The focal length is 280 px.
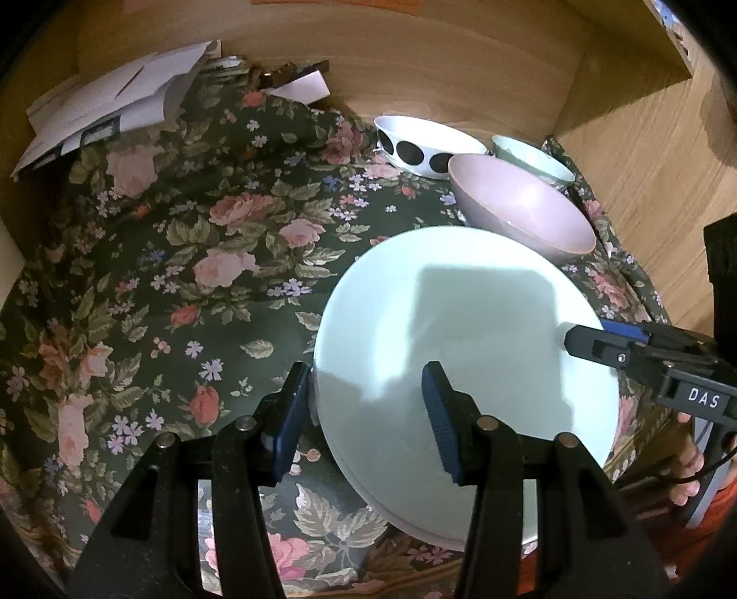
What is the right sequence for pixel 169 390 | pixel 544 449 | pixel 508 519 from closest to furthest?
pixel 508 519
pixel 544 449
pixel 169 390

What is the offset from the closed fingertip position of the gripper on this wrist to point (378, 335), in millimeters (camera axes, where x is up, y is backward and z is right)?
(17, -5, 5)

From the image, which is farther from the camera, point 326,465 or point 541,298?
point 541,298

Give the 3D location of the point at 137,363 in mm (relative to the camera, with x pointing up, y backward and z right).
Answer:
(-41, -128, -143)

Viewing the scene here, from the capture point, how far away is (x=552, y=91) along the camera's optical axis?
0.31 m

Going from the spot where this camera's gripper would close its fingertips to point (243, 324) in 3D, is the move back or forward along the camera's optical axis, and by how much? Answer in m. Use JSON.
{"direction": "forward", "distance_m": 0.028}

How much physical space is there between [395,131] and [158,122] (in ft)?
0.96

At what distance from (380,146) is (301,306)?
0.24 m

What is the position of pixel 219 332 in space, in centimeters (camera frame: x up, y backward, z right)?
(-2.1, -15.2, -9.0)

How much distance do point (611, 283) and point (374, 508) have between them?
33.9 centimetres

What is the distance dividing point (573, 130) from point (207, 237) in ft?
1.84

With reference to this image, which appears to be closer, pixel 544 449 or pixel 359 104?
pixel 544 449

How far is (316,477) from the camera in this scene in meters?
0.11

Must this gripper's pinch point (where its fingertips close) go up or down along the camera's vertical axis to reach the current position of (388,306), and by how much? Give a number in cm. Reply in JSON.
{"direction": "up", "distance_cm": 3.0}

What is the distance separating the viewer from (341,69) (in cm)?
27.2

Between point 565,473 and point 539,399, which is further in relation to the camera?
point 539,399

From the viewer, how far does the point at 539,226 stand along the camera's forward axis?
25.8cm

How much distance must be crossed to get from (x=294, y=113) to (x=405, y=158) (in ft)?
0.42

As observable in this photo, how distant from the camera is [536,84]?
0.30 meters

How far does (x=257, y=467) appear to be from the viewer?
6.0 cm

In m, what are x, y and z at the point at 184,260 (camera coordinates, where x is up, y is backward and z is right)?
(0.028, -0.183, -0.140)

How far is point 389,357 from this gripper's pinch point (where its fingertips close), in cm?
1.2

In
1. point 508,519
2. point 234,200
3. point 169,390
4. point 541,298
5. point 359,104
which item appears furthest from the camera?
point 359,104

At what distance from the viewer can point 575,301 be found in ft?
0.51

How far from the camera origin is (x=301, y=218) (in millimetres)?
226

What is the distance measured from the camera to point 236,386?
0.14 metres

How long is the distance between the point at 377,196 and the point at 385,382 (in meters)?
0.19
